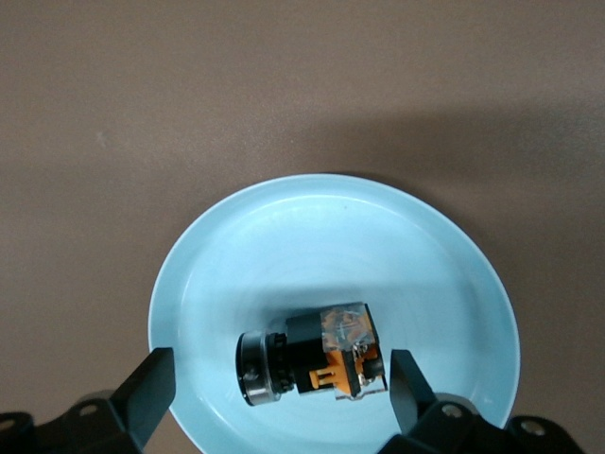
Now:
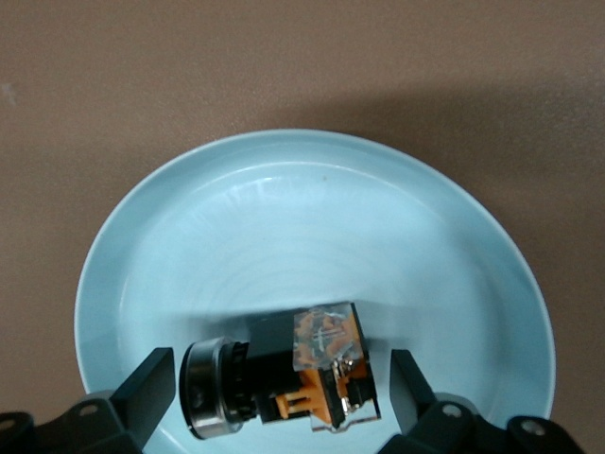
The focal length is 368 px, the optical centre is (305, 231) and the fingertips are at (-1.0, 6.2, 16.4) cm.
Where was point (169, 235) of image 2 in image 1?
[222, 249]
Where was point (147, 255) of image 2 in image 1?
[205, 265]
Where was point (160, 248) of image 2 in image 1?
[215, 259]
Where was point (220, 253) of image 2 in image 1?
[263, 263]
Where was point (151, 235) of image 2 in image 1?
[208, 250]
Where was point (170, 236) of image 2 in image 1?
[223, 250]
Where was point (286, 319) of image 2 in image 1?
[315, 315]
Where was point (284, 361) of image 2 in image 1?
[316, 345]
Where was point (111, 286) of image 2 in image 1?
[176, 286]
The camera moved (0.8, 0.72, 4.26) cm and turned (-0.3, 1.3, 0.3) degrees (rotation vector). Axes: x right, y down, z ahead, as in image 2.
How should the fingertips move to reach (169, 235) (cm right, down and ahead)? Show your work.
Same point in image 1: (222, 249)
Lens distortion: small
With the camera's turn undone = (222, 249) rotated by (0.3, -1.3, -0.3) degrees = (213, 248)
Shift in x = 213 - 169 = 44 px
Pixels from centre = 213 - 305 = -92 px
Depth = (focal length · move right - pixels from centre · move ahead) / shift = (368 · 0.8 - (-92) · 4.26) / 44 = (294.4 - (-391.92)) / 44 = 686.32 / 44 = 15.6 cm
Right of the camera = (x - centre x) · depth / focal length = (169 - 305) · 15.6 / 368 = -5.8 cm
Down from the camera = (y - centre y) · depth / focal length = (235 - 231) · 15.6 / 368 = 0.2 cm
Offset = (right, down, depth) - fingertips = (-5.8, 0.2, 15.6) - (-1.0, 6.2, 16.4) = (-4.8, -6.0, -0.8) cm
Would the fingertips close on that exact spot? no
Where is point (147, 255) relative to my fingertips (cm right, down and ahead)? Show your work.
Same point in image 1: (205, 265)
Lens distortion: small
With the camera's turn undone = (205, 265) rotated by (0.3, -1.3, -0.3) degrees = (196, 264)
Shift in x = 196 - 147 = 49 px
Pixels from centre = 196 - 305 = -109 px
Depth = (focal length · move right - pixels from centre · move ahead) / shift = (368 · 0.8 - (-109) · 4.26) / 49 = (294.4 - (-464.34)) / 49 = 758.74 / 49 = 15.5 cm
Right of the camera = (x - centre x) · depth / focal length = (147 - 305) · 15.5 / 368 = -6.7 cm
Down from the camera = (y - centre y) · depth / focal length = (255 - 231) · 15.5 / 368 = 1.0 cm
Offset = (right, down, depth) - fingertips = (-6.7, 1.0, 15.5) - (-1.0, 6.2, 16.4) = (-5.7, -5.2, -0.9) cm
Would the fingertips close on that exact spot? no
